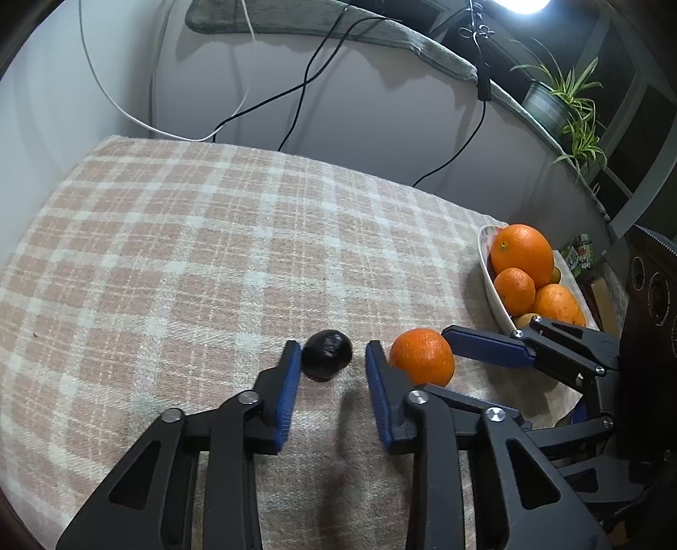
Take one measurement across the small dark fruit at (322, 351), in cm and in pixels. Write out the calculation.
True span: about 2.1 cm
Endpoints: (309, 337), (339, 371)
Span in the image = sqrt((339 - 309)^2 + (371 - 337)^2) = 45 px
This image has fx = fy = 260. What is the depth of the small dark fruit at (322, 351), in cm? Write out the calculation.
Distance = focal length * true span / span in the image = 260 * 2.1 / 45 = 12.1 cm
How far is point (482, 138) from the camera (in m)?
0.373
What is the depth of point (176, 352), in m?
0.103
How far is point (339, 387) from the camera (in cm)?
12.3
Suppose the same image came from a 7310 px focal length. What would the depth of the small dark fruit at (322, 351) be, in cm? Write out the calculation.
Distance = focal length * true span / span in the image = 7310 * 2.1 / 45 = 341.1 cm
